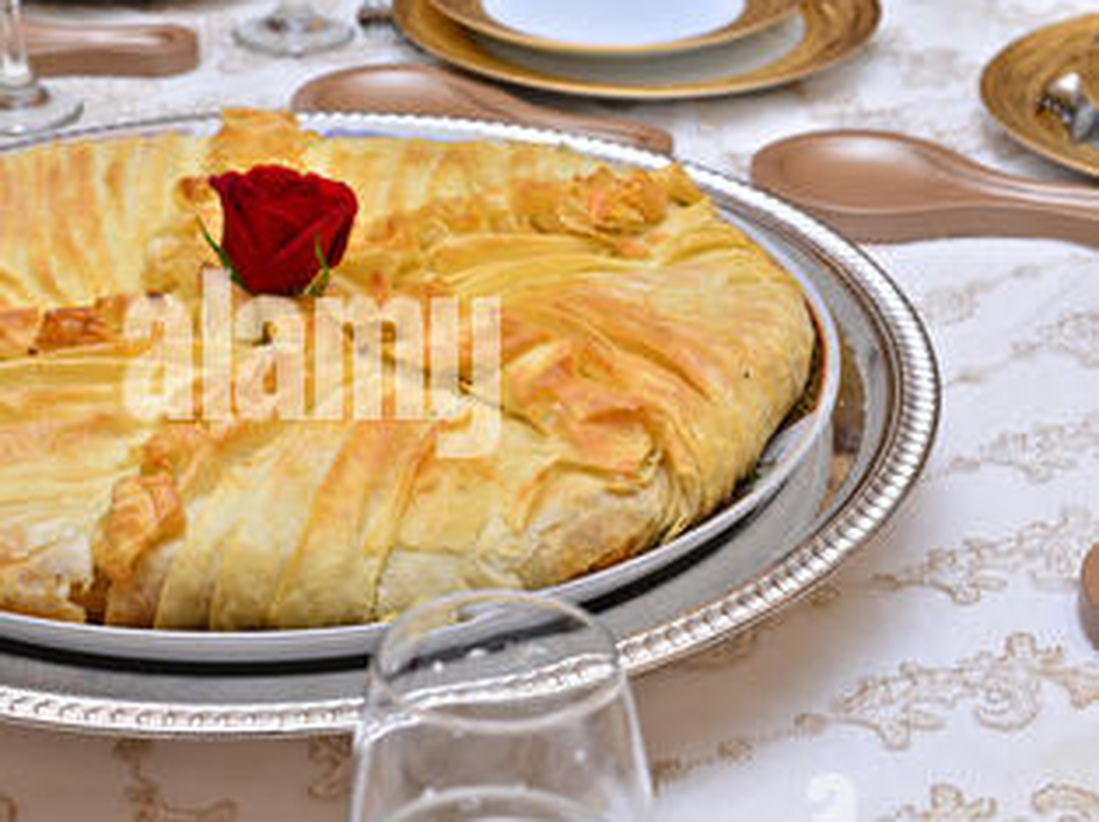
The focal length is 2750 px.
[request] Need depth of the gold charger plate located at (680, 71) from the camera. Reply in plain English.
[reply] Close to 5.5 ft.
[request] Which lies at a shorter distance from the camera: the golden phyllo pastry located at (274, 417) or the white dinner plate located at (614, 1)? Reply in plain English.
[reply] The closer one is the golden phyllo pastry.
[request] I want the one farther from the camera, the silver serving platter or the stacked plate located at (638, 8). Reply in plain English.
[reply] The stacked plate, it's more distant.
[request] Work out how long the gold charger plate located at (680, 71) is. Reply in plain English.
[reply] Around 0.9 ft long.
